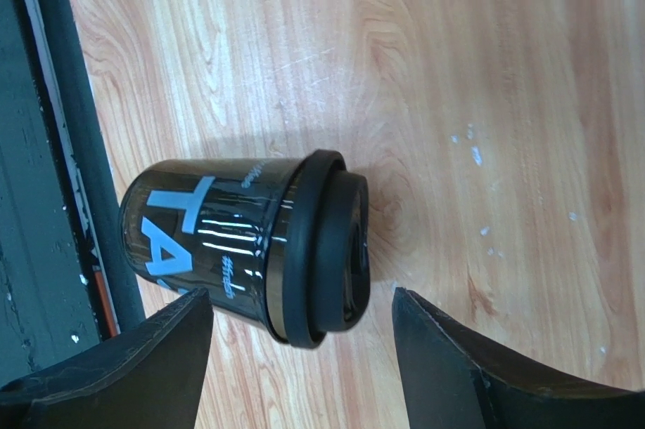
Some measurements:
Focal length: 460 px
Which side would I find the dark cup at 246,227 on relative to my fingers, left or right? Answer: Hmm, left.
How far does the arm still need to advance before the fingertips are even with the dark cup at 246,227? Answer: Estimated 0.039 meters.
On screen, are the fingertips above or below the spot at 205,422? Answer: In the camera image, the fingertips are above the spot at 205,422.
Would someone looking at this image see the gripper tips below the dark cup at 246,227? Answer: Yes.
